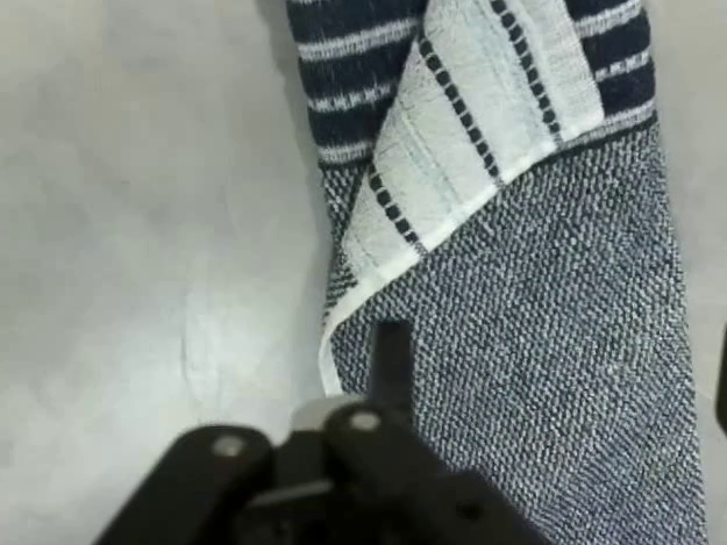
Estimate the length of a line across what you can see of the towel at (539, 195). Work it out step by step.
Actual size ≈ 13.3 cm
Endpoints: (330, 218), (664, 182)
Size in the image = √((664 − 330)² + (218 − 182)²) = 336 px
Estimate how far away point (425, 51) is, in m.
0.29
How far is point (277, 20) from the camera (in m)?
0.31
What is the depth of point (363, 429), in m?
0.12
